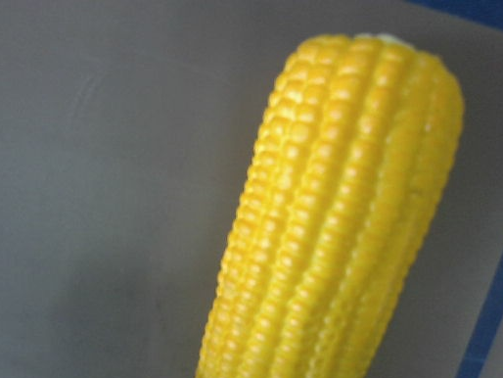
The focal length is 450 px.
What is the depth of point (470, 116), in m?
0.15
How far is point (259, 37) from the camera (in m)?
0.14
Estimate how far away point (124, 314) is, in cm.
15.7
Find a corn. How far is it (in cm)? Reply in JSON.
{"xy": [356, 144], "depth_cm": 10.2}
